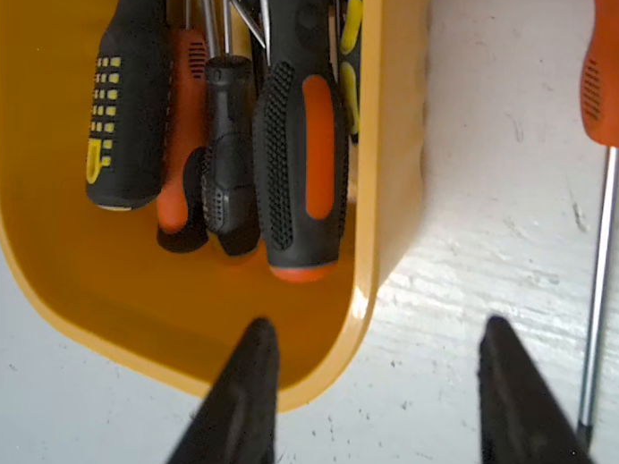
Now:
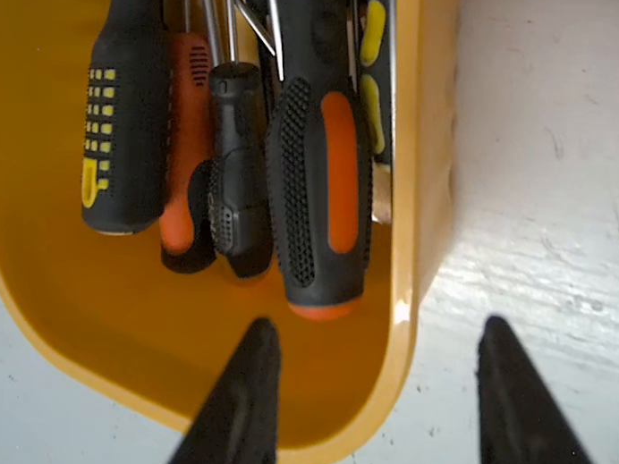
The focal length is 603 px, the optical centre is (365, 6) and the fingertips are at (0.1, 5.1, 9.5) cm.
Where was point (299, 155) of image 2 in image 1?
[281, 130]
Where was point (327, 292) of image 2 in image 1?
[304, 255]
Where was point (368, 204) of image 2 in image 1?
[343, 178]
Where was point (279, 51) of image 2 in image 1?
[268, 41]
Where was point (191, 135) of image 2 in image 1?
[188, 123]
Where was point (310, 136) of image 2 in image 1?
[292, 113]
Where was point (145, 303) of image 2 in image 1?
[143, 280]
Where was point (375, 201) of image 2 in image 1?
[349, 176]
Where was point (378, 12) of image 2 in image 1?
[356, 6]
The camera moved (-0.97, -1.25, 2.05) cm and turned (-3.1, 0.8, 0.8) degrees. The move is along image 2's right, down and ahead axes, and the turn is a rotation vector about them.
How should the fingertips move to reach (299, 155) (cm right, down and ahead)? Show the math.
Match in image 1: (281, 130)
Lens distortion: small
With the camera's turn undone = (281, 130) rotated by (3.1, -0.8, -0.8) degrees = (275, 98)
Shift in y = 98 − 155 = -57 px
Pixels from centre = 98 − 6 = 92 px
Depth = (focal length × move down − pixels from centre × move ahead) / shift = (603 × (-1.25) − 92 × 2.05) / (-57) = (-753.75 − 188.6) / (-57) = -942.35 / (-57) = 16.5 cm
Right of the camera ≈ -1.8 cm
Down from the camera ≈ 3.8 cm
From the fingertips = (right, down, depth) − fingertips = (-1.8, 3.8, 16.5) − (0.1, 5.1, 9.5) = (-1.9, -1.3, 7.0) cm
Between the fingers? no
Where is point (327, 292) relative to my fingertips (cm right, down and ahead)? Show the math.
Match in image 1: (304, 255)
Lens distortion: small
With the camera's turn undone = (304, 255) rotated by (3.1, -0.8, -0.8) degrees = (300, 219)
Shift in y = 219 − 292 = -73 px
Pixels from centre = 219 − 6 = 213 px
Depth = (focal length × move down − pixels from centre × move ahead) / shift = (603 × (-1.25) − 213 × 2.05) / (-73) = (-753.75 − 436.65) / (-73) = -1190.4 / (-73) = 16.3 cm
Right of the camera ≈ -1.0 cm
Down from the camera ≈ 7.2 cm
From the fingertips = (right, down, depth) − fingertips = (-1.0, 7.2, 16.3) − (0.1, 5.1, 9.5) = (-1.1, 2.1, 6.8) cm
Between the fingers? no
